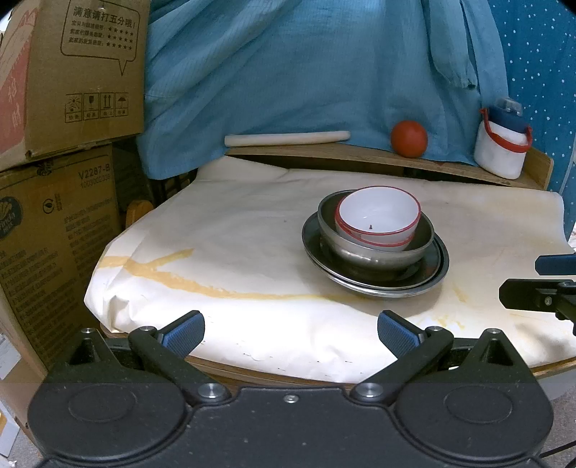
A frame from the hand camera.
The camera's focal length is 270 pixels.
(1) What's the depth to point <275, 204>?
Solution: 16.1 inches or so.
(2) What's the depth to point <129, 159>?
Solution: 13.7 inches or so.
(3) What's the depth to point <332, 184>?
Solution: 18.5 inches or so.
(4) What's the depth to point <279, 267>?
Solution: 11.5 inches or so.
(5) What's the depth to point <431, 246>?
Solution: 10.9 inches or so.
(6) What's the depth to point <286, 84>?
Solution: 16.6 inches or so.
